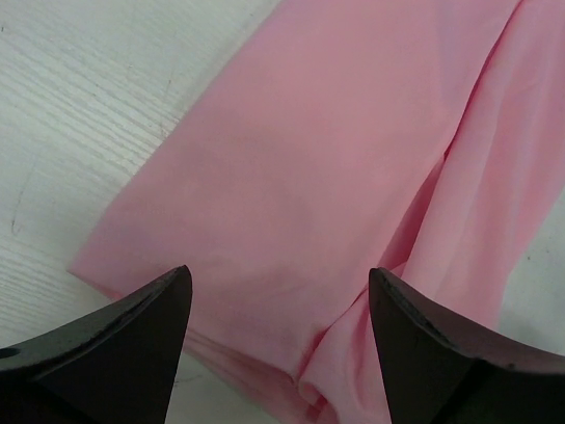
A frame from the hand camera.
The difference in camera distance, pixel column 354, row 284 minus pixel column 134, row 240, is 0.031m.
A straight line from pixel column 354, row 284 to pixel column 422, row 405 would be 0.122m long.
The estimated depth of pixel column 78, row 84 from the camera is 0.166m.
